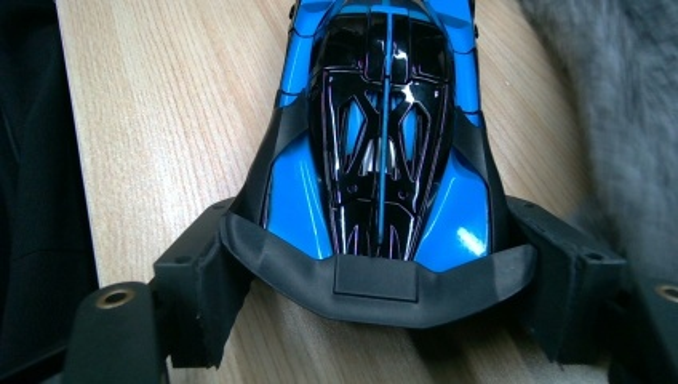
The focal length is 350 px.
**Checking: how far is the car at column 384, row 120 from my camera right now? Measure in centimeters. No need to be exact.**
8 cm

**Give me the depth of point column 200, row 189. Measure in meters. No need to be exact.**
0.12 m

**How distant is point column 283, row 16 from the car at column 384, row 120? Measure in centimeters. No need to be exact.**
10 cm

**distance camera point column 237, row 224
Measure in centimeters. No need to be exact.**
7 cm

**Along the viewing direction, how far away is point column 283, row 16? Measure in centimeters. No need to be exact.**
16 cm

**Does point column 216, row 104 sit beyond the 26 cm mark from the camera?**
nope

